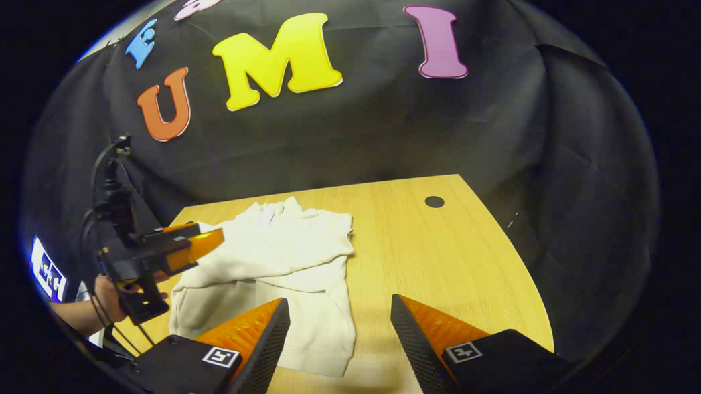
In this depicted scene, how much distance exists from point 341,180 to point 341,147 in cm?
13.4

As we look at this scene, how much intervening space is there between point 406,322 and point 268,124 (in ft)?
2.13

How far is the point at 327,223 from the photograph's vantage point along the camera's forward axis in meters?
0.53

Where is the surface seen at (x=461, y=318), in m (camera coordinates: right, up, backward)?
(0.193, -0.228, -0.274)

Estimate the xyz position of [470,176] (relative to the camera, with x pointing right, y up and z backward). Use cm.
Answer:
(43.2, 9.1, -69.2)

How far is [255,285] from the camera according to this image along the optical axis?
15.21 inches

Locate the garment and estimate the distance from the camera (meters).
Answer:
[274, 269], 0.416 meters

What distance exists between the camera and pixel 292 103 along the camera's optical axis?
54.8cm

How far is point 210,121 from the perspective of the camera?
56.6cm

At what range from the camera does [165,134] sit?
56.4 centimetres

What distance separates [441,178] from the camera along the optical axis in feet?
2.25

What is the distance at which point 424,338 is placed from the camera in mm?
83

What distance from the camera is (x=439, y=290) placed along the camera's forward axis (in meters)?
0.34

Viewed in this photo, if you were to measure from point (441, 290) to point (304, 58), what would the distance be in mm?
695

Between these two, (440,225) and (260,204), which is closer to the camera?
(440,225)

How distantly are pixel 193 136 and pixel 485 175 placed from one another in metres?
1.06

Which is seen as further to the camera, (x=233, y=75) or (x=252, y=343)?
(x=233, y=75)

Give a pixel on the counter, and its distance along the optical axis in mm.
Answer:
(445, 265), 384 mm

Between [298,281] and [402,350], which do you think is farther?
[298,281]
